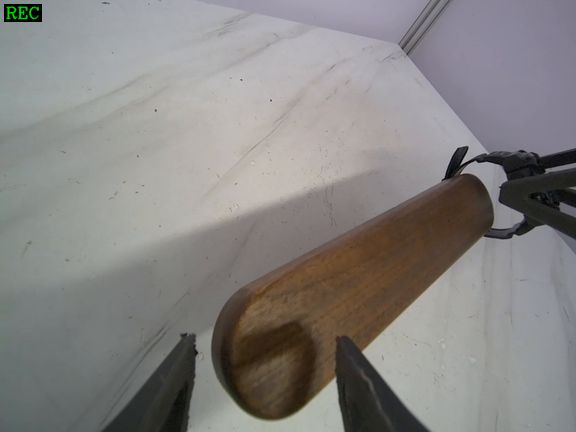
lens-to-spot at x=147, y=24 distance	27.3 centimeters
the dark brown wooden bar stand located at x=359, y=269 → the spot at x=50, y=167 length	22.0 centimeters
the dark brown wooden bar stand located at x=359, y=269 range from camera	12.9 centimeters
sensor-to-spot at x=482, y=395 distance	24.0 centimeters
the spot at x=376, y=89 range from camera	45.3 centimeters
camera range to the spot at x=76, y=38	22.2 centimeters
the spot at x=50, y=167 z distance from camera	16.3 centimeters
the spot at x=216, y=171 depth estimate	22.3 centimeters
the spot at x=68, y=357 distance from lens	12.6 centimeters
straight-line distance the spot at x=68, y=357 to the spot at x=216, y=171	15.8 centimeters
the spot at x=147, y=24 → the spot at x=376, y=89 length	37.3 centimeters
